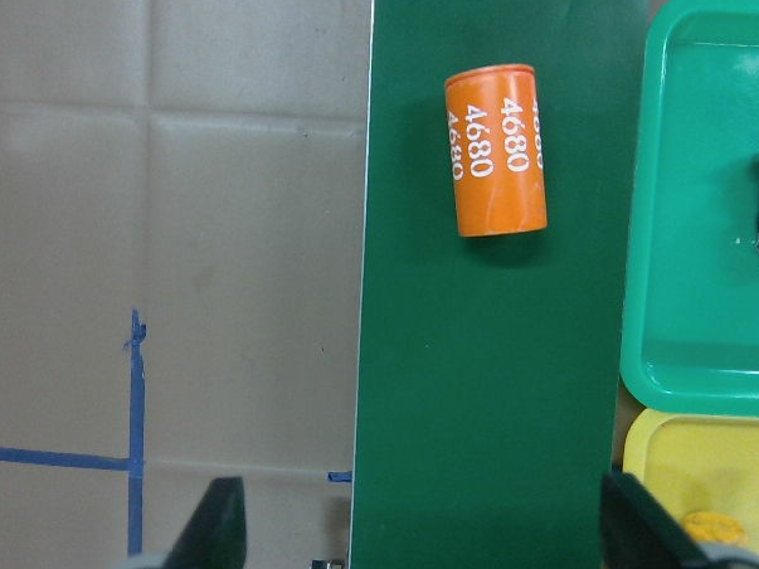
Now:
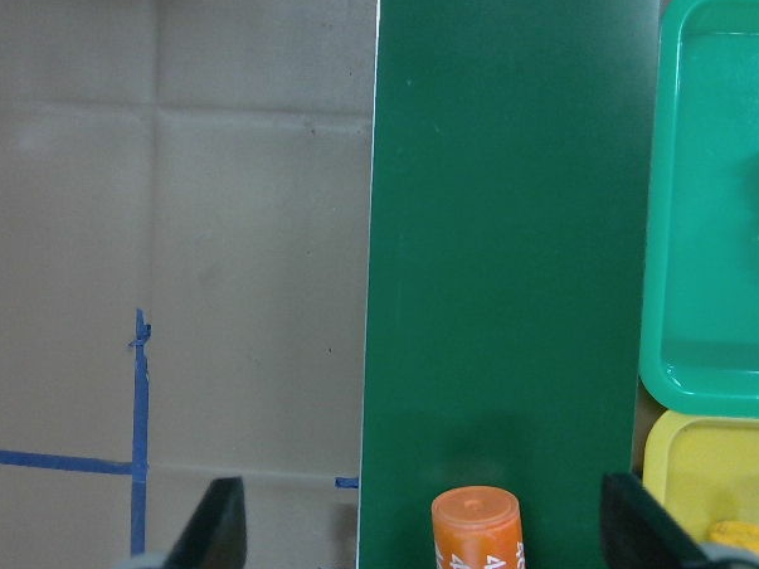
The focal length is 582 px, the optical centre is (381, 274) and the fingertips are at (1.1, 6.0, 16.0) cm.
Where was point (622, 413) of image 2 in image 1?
[604, 413]
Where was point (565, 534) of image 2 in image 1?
[550, 528]
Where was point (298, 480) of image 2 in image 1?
[292, 474]
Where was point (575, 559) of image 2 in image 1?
[559, 552]
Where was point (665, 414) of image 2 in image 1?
[644, 412]
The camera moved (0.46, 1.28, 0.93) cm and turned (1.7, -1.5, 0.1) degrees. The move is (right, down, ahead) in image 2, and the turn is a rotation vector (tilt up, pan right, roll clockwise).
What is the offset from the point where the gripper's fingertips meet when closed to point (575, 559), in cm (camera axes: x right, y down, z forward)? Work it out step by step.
Same point in image 1: (559, 552)
Lens distortion: small, but the shift is too small to rely on once the turn is undone
Depth ~ 32.2 cm
Right of the camera = (x - centre x) * depth / focal length = (575 - 381) * 32.2 / 582 = 10.7 cm
Down from the camera = (y - centre y) * depth / focal length = (559 - 274) * 32.2 / 582 = 15.8 cm
From the fingertips = (right, down, depth) - fingertips = (10.7, 15.8, 32.2) - (1.1, 6.0, 16.0) = (9.6, 9.8, 16.2) cm
Between the fingers? no
